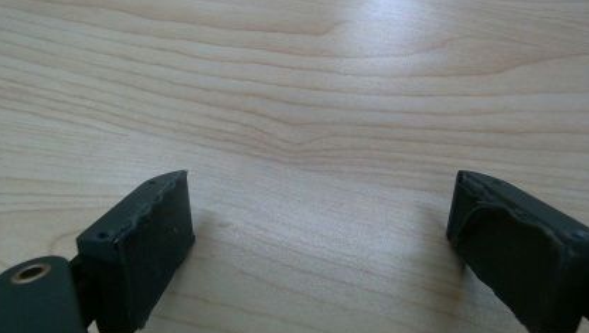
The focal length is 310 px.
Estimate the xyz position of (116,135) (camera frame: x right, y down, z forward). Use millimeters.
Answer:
(-70, -12, 121)

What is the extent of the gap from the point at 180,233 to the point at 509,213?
0.079 metres

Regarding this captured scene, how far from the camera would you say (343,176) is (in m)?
0.114

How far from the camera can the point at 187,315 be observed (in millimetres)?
92

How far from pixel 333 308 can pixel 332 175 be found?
0.148 feet

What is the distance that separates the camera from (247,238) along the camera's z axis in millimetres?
103

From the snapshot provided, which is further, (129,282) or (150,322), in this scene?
(150,322)

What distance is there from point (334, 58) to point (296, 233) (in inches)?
3.26

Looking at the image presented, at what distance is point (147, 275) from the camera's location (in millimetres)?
67

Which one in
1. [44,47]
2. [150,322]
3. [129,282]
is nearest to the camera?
[129,282]

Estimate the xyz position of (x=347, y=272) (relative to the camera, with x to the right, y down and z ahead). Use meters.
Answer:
(0.017, 0.034, 0.098)

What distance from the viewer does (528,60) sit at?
0.464 ft

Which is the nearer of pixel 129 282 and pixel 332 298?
pixel 129 282

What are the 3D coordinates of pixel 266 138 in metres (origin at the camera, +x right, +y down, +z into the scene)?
(-0.011, -0.011, 0.121)

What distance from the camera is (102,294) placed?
60mm

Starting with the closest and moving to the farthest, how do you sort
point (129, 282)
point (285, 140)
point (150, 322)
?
point (129, 282) < point (150, 322) < point (285, 140)

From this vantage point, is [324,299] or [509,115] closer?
[324,299]

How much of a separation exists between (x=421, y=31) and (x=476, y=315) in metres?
0.125

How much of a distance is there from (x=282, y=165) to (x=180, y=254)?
0.155 feet

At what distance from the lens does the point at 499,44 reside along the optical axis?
146 millimetres

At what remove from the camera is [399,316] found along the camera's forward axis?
0.303 feet

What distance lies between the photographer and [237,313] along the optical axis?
0.092m

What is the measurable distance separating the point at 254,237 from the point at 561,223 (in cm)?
8.0
